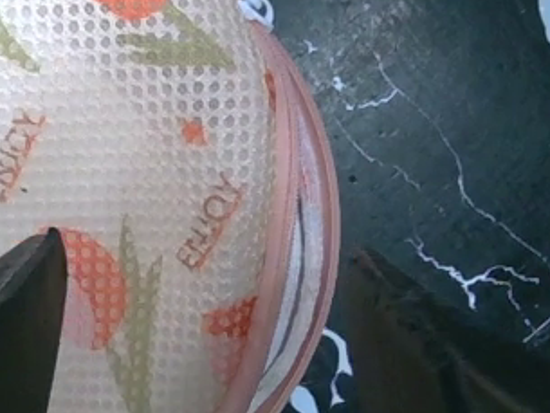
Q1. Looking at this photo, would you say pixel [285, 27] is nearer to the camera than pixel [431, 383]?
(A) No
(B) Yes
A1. A

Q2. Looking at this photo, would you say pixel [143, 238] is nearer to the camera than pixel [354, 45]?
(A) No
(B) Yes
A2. B

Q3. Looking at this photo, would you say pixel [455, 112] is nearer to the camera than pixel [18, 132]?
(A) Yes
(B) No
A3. B

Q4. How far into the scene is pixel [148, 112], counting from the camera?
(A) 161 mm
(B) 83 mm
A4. A

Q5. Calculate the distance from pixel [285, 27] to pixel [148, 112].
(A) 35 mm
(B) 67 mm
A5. B

